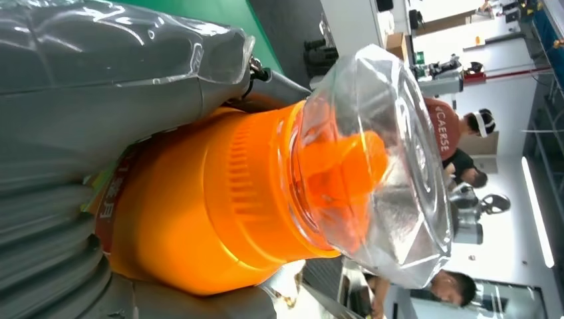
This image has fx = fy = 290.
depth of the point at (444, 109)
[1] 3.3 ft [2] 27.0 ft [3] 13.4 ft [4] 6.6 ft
4
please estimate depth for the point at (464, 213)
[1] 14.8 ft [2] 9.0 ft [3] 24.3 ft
2
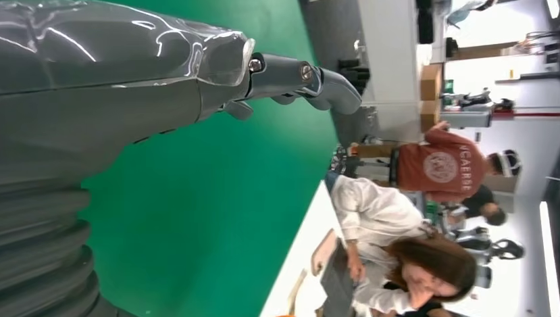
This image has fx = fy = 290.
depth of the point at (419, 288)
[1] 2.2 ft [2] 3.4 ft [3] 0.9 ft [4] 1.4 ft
2
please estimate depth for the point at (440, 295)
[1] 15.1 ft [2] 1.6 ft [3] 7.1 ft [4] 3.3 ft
4
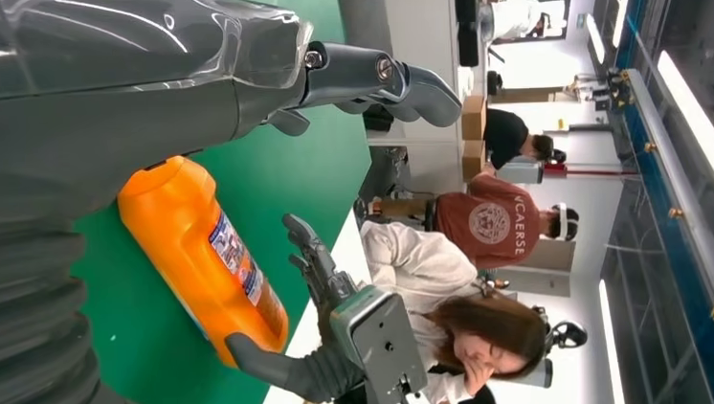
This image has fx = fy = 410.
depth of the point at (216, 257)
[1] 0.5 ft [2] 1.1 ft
2
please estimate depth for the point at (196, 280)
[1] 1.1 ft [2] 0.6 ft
1
